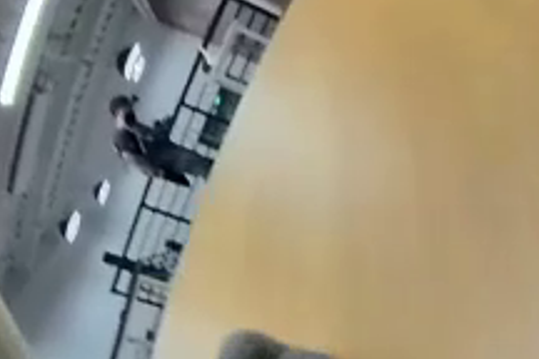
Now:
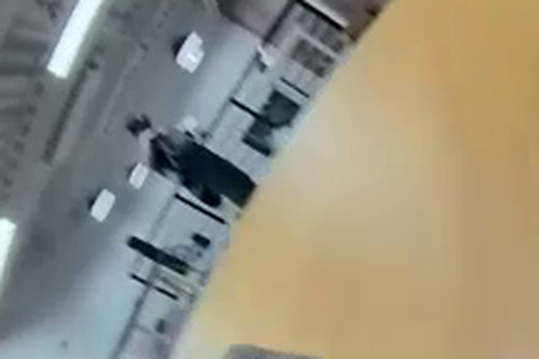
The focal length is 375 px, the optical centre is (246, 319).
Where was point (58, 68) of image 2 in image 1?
[6, 97]
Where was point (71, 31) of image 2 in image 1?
[14, 59]
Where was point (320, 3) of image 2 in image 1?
out of view
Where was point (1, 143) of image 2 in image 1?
out of view
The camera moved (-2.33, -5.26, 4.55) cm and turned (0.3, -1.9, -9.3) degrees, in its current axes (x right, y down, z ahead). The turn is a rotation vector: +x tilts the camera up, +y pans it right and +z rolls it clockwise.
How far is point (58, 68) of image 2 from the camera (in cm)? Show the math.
Match in image 1: (6, 97)
Lens distortion: too large to triangulate
Depth by eye ~ 274.2 cm
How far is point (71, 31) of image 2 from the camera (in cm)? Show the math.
Match in image 1: (14, 59)
Lens distortion: too large to triangulate
Depth by eye ~ 255.2 cm
